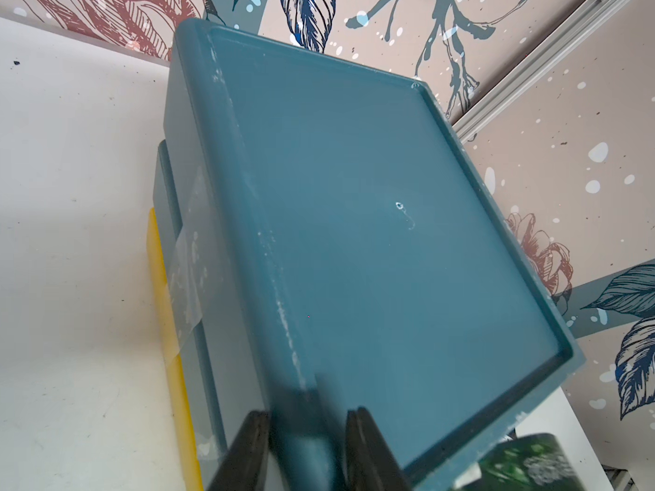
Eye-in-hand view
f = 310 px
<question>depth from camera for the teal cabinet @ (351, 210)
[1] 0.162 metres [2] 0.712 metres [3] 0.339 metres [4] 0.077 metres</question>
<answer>[1]</answer>
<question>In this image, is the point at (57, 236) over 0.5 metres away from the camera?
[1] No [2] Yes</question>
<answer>[1]</answer>
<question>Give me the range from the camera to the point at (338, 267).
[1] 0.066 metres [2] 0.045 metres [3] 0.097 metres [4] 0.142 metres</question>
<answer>[4]</answer>
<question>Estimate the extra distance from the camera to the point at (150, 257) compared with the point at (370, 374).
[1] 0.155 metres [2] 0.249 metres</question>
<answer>[1]</answer>
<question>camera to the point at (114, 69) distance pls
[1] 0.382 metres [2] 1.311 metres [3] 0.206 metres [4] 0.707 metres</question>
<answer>[1]</answer>
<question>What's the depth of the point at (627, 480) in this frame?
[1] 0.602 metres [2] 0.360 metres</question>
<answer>[1]</answer>
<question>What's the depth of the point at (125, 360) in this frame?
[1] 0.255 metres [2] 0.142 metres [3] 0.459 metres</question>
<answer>[1]</answer>
